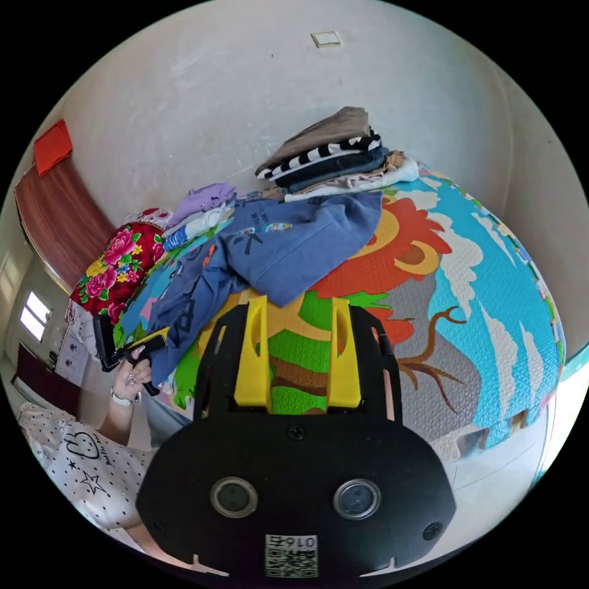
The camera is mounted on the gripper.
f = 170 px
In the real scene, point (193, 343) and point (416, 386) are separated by 41.6 centimeters, point to point.
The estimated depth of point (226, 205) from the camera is 90.3 centimeters.
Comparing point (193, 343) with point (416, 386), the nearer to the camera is point (416, 386).
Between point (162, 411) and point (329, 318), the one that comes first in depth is point (329, 318).
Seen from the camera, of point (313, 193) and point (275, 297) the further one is point (313, 193).
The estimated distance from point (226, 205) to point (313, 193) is 61.5 centimeters.
